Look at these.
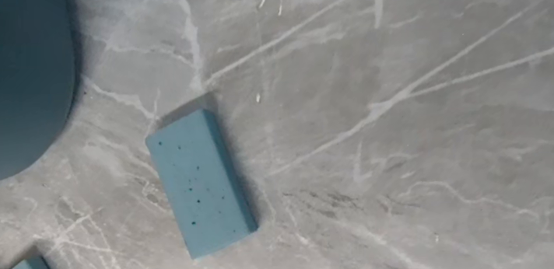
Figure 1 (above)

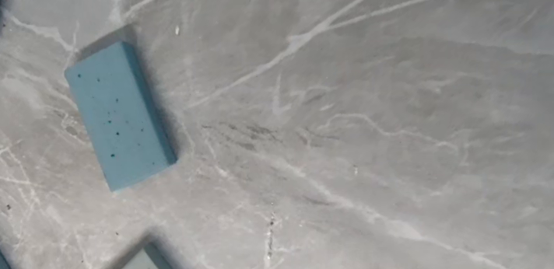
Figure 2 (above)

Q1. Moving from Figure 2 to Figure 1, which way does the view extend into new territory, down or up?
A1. up

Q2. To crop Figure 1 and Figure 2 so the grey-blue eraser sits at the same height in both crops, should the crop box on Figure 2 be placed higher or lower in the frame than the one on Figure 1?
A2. higher

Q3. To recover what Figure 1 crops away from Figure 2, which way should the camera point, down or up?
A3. down

